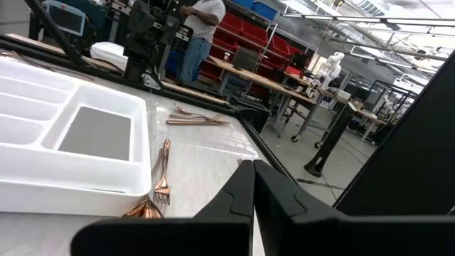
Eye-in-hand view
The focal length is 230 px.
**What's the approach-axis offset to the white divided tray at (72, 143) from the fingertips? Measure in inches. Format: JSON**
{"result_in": 8.7}

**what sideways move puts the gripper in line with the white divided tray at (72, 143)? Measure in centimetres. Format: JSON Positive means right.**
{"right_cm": -24.8}

